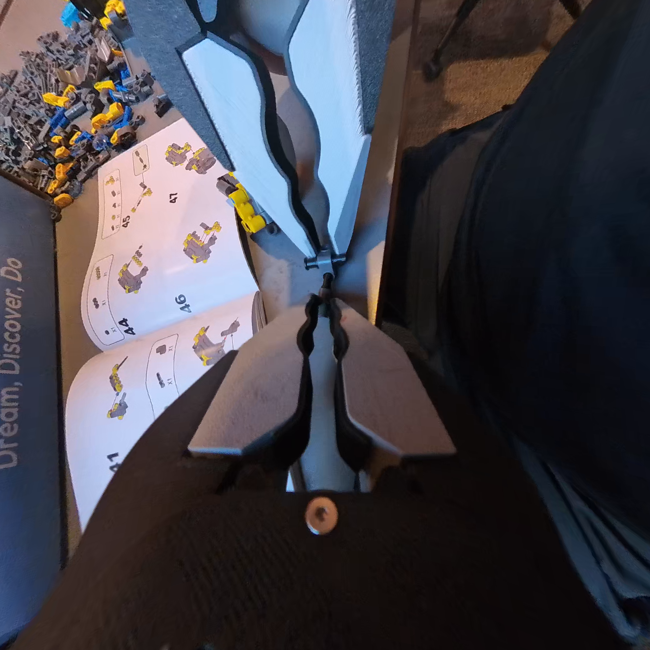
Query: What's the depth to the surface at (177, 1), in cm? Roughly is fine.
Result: About 9cm.
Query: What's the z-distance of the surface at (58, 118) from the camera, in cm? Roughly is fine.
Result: About 27cm.
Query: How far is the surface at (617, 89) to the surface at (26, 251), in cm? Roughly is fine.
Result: About 36cm.
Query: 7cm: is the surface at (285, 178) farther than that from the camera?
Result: Yes.
